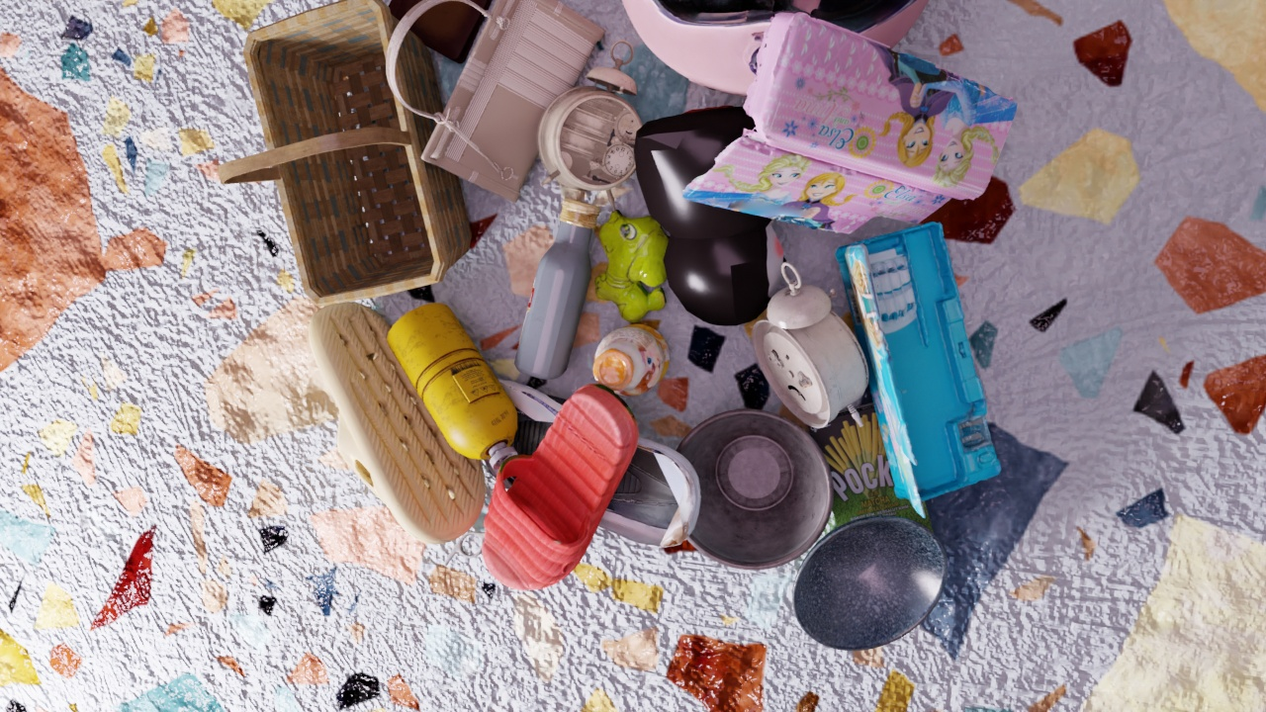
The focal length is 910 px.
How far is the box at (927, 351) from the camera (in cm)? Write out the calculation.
Edges: (885, 234), (950, 492)
Real size: about 22.1 cm
Size in pixels = sqrt((950 - 885)^2 + (492 - 234)^2) = 266 px
Distance from the camera = focal length * real size / size in pixels = 910 * 22.1 / 266 = 75.6 cm
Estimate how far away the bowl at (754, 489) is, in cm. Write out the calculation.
Edges: (754, 410), (754, 569)
Real size: about 14.5 cm
Size in pixels = 569 - 410 = 159 px
Distance from the camera = focal length * real size / size in pixels = 910 * 14.5 / 159 = 83.0 cm
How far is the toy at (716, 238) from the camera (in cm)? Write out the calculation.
Edges: (687, 111), (734, 325)
Real size: about 18.5 cm
Size in pixels = sqrt((734 - 687)^2 + (325 - 111)^2) = 219 px
Distance from the camera = focal length * real size / size in pixels = 910 * 18.5 / 219 = 76.9 cm
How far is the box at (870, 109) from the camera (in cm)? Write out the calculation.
Edges: (743, 101), (982, 194)
Real size: about 18.7 cm
Size in pixels = sqrt((982 - 743)^2 + (194 - 101)^2) = 256 px
Distance from the camera = focal length * real size / size in pixels = 910 * 18.7 / 256 = 66.5 cm
